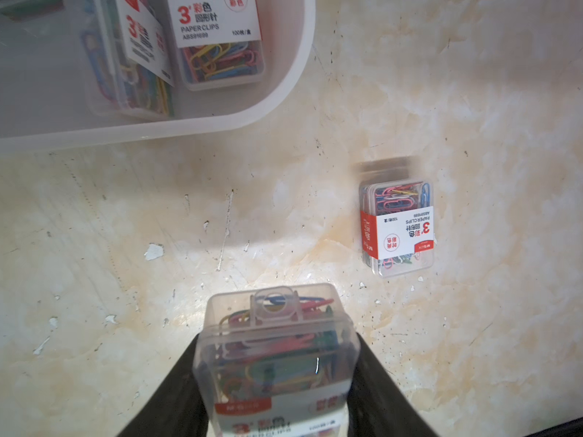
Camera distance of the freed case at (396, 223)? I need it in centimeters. 19.0
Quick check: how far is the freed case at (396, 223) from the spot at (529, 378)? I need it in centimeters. 28.5
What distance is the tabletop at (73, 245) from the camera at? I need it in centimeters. 15.4
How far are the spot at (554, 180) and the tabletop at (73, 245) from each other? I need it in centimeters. 42.7
